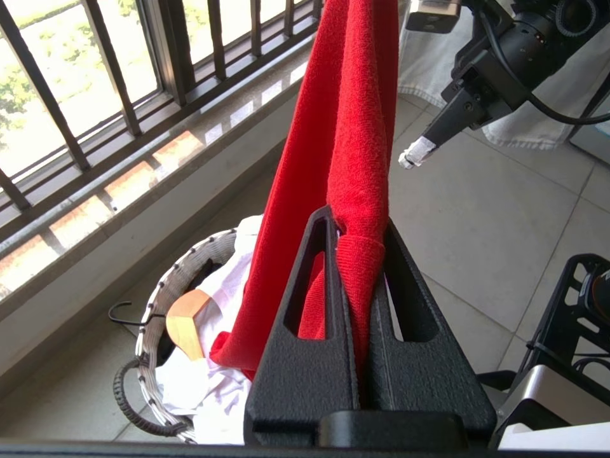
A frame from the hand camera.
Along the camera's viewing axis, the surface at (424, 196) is 1317 mm out.
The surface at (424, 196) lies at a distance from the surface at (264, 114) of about 572 mm.
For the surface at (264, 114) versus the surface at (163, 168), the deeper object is the surface at (264, 114).
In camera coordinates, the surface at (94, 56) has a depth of 786 mm.
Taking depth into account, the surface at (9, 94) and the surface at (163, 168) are 308 mm apart.
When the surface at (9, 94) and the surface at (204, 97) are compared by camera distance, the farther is the surface at (204, 97).
